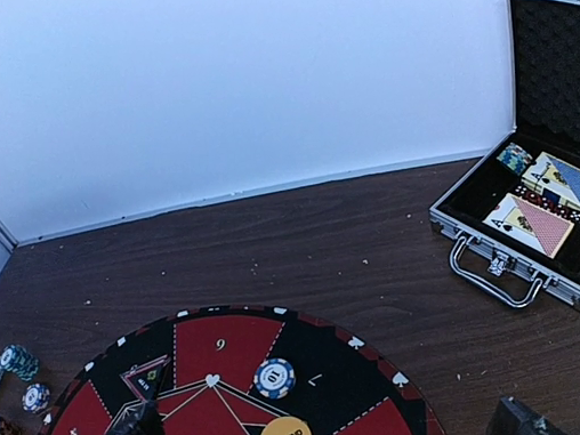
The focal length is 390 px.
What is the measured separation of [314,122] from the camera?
0.536m

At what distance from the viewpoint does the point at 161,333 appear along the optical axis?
44.1cm

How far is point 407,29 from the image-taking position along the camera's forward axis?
16.99 inches

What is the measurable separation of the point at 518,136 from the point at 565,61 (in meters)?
0.135

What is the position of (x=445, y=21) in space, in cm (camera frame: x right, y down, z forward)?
(19.1, -24.9, 41.6)

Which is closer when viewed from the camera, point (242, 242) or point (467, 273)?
point (467, 273)

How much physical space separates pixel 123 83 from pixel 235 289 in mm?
341

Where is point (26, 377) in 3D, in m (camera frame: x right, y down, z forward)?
(-0.385, 0.225, 0.439)

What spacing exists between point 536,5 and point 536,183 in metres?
0.215

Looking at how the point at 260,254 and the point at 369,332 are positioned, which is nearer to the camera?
the point at 369,332

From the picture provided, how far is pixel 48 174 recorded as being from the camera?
2.110 ft

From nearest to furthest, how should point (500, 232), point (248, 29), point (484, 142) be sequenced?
point (500, 232) → point (248, 29) → point (484, 142)

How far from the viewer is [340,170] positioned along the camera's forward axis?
1.903 ft

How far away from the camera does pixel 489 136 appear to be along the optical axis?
0.513 meters

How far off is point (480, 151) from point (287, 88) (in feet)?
0.976

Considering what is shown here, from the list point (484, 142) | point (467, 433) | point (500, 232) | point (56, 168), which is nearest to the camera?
point (467, 433)

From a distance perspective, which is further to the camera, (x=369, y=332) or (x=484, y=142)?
(x=484, y=142)

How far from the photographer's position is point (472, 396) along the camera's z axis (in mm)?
284

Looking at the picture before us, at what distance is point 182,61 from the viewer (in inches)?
19.32

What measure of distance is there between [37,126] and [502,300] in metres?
0.740

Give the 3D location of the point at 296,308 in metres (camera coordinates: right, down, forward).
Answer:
(0.006, 0.099, 0.415)

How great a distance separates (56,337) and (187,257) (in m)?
0.245

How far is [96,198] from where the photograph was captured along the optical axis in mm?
670
